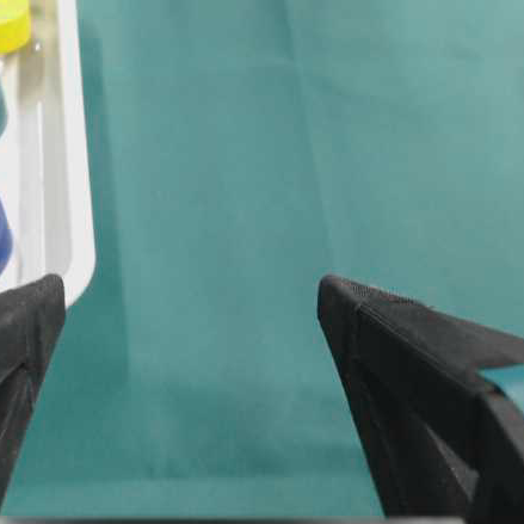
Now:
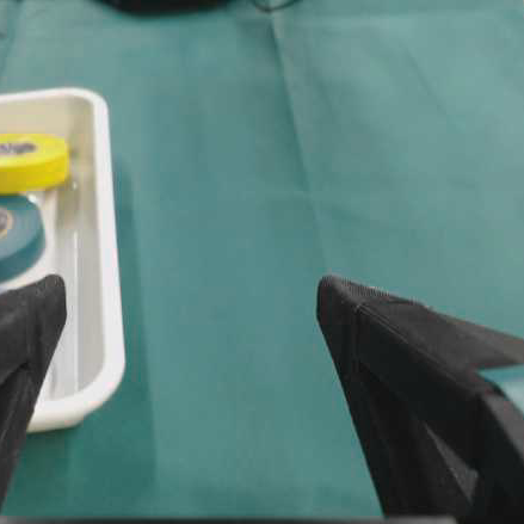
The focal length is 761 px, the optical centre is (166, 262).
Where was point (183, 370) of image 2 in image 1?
[157, 261]
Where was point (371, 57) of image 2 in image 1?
out of view
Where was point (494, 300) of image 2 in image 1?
[488, 185]
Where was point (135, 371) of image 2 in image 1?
[106, 266]
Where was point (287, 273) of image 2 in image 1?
[269, 153]
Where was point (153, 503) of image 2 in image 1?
[125, 403]
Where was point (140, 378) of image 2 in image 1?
[111, 270]
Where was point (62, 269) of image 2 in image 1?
[25, 144]
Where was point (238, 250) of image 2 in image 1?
[217, 126]
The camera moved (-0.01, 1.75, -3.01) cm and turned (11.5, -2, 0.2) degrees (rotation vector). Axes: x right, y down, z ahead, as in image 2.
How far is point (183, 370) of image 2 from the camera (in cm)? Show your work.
In image 1: (157, 261)
Lens distortion: small
Corrected for the turn = (157, 261) rotated by (-11.5, 2, -0.2) degrees = (184, 416)
Shift in y = 416 - 370 = 46 px
Pixels from centre = 416 - 262 = 154 px
Depth = (focal length * move down - pixels from centre * move ahead) / shift = (761 * 1.75 - 154 * (-3.01)) / 46 = (1331.75 - (-463.54)) / 46 = 1795.29 / 46 = 39.0 cm
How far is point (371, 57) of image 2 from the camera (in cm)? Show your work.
In image 1: out of view, so can't triangulate
Depth by eye ≈ 64.4 cm
